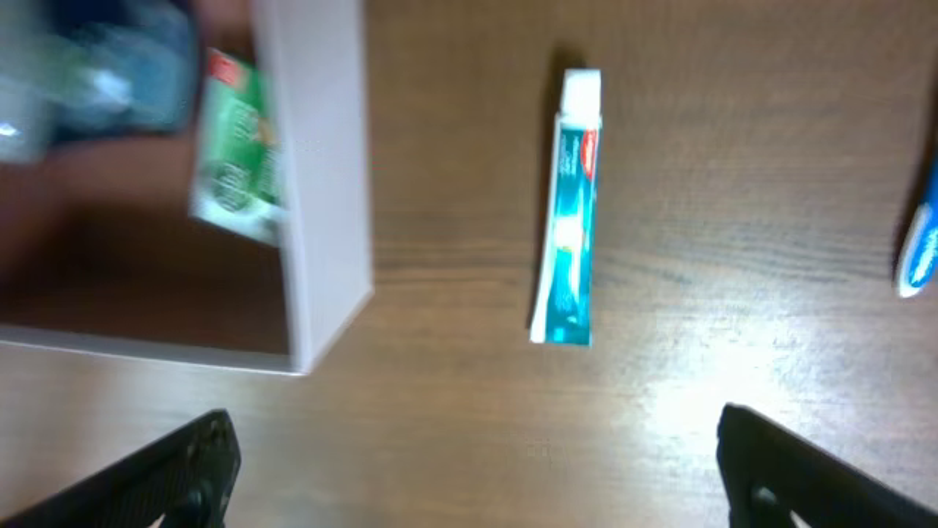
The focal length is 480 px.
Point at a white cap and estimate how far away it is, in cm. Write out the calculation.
Pixel: (581, 100)
Edges: (580, 69), (580, 115)
Apparent size = 115 - 69 = 46 px
Physical size ≈ 2.0 cm
Distance from the camera = focal length · physical size / apparent size = 480 · 2.0 / 46 = 20.9 cm
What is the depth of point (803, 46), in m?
0.212
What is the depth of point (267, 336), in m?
0.232
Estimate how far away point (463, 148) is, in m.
0.249
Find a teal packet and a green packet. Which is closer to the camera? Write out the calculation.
Teal packet: at (562, 305), depth ≈ 26.0 cm
Green packet: at (236, 189), depth ≈ 23.6 cm
Compare the depths: 23.6 < 26.0
Closer to the camera: green packet
